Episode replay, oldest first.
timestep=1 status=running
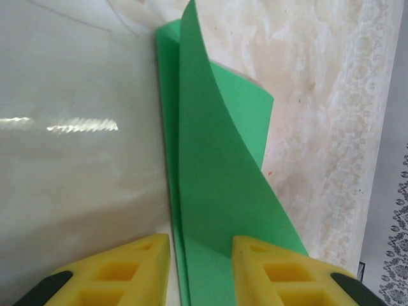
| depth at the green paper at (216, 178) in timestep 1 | 8.8 centimetres |
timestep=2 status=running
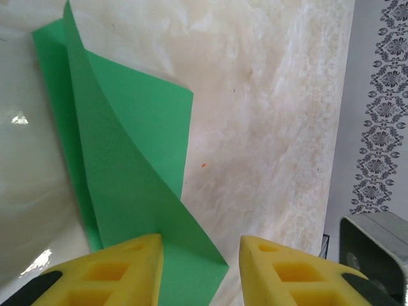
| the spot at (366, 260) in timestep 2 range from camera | 9.8 centimetres |
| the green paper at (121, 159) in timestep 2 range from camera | 8.3 centimetres |
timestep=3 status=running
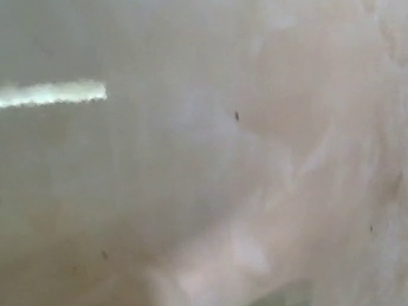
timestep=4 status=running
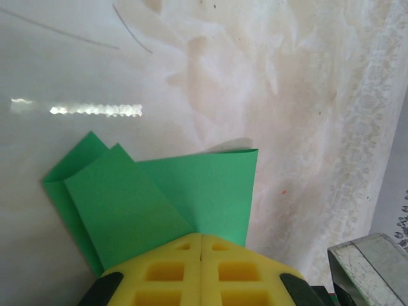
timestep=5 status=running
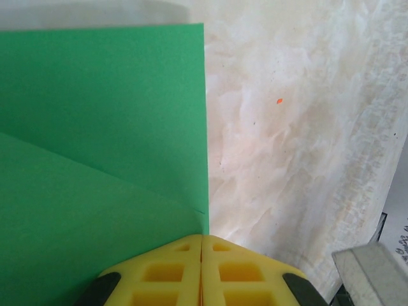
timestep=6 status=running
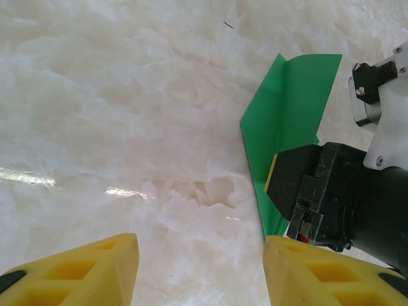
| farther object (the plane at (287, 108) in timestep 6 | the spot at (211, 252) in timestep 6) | The plane at (287, 108) in timestep 6 |
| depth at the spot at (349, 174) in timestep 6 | 14.2 centimetres |
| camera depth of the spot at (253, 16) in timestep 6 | 25.7 centimetres |
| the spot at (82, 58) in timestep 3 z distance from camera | 7.9 centimetres |
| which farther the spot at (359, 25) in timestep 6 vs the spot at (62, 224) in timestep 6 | The spot at (359, 25) in timestep 6 |
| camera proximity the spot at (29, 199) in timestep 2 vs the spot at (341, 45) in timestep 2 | The spot at (29, 199) in timestep 2 |
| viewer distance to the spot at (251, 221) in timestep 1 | 8.9 centimetres |
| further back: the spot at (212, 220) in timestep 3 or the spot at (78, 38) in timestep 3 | The spot at (212, 220) in timestep 3 |
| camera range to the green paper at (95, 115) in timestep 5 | 5.7 centimetres |
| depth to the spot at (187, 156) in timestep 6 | 21.5 centimetres |
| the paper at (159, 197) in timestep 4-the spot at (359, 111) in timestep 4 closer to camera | The paper at (159, 197) in timestep 4 |
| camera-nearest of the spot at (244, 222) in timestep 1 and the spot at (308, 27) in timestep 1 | The spot at (244, 222) in timestep 1 |
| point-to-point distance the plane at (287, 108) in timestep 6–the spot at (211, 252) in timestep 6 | 15.8 centimetres |
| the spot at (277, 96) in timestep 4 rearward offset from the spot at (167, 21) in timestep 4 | 5.0 centimetres |
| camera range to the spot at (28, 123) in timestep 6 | 17.0 centimetres |
